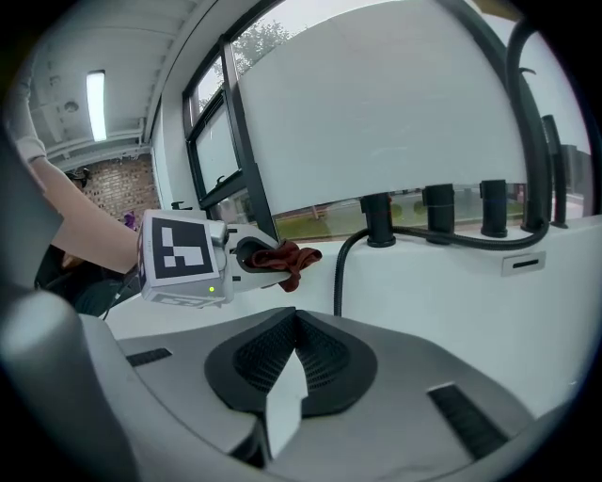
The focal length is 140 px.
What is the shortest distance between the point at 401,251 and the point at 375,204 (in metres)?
0.079

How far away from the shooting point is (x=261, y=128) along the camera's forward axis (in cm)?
78.9

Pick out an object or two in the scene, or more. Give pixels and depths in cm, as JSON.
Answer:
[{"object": "cloth", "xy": [287, 256], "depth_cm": 21.3}]

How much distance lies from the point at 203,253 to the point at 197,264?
13 mm

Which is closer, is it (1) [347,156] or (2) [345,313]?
(2) [345,313]

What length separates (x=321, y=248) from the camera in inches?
10.77

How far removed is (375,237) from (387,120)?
64.6 cm

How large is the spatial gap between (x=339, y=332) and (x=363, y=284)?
0.164 meters

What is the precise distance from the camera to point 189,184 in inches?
51.47

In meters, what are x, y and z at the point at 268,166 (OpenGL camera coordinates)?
(-0.199, 0.487, -0.868)

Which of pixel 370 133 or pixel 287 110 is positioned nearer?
pixel 370 133

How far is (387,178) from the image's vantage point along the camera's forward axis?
0.562m

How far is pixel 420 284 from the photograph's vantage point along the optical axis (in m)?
0.163

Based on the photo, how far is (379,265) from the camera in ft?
0.638

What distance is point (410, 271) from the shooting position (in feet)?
0.558

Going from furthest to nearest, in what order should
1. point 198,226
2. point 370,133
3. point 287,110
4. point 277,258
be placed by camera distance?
point 287,110, point 370,133, point 277,258, point 198,226

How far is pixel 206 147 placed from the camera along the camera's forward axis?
1139 mm

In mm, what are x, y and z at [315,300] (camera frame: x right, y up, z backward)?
(33, -120, -264)
